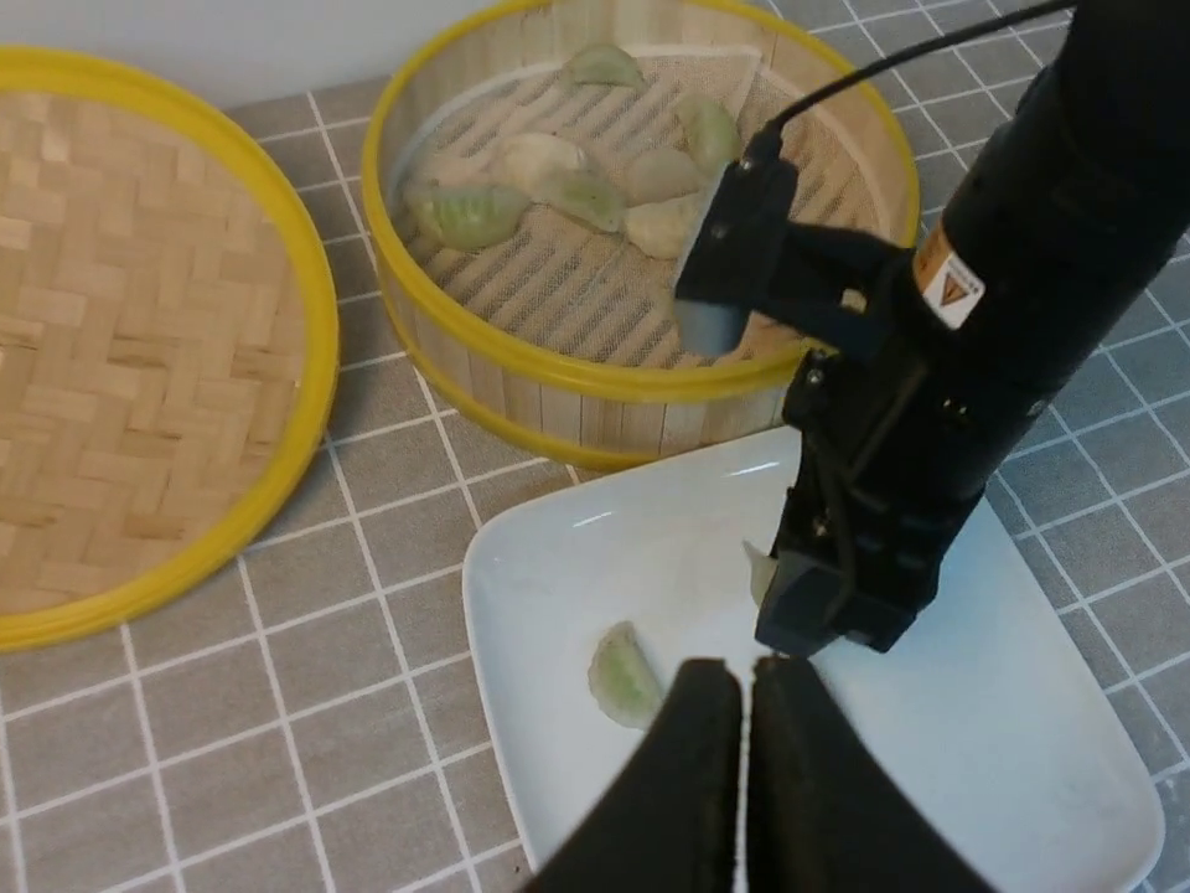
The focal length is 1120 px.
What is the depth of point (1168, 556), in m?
0.525
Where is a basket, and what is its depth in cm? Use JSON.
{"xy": [563, 367], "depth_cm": 45.5}
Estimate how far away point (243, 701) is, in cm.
43.6
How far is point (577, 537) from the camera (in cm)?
47.7
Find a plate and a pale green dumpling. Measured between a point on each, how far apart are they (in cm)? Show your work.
Plate: at (976, 708), depth ≈ 46.7 cm
Pale green dumpling: at (624, 686), depth ≈ 43.9 cm
Gap across the image ≈ 14.5 cm
Depth gap = 46.7 - 43.9 = 2.8 cm
Total distance = √(gap across the image² + depth gap²) = √(14.5² + 2.8²) = 14.8 cm
